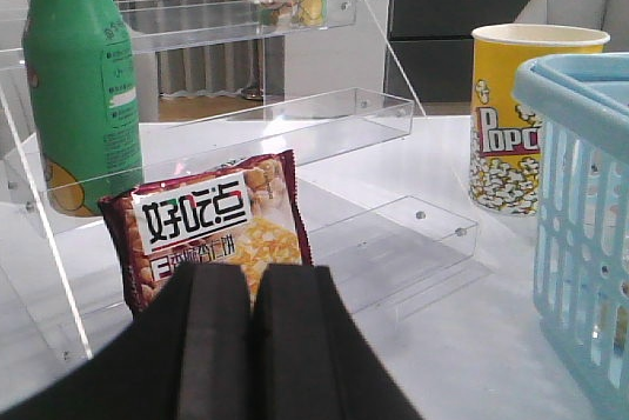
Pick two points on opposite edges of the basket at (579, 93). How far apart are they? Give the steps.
True size ≈ 21.1 cm
Opposite edges: (571, 55), (571, 372)
Size in the image = 372 - 55 = 317 px
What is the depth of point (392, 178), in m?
0.696
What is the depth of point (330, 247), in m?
0.540
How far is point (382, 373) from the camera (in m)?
0.084
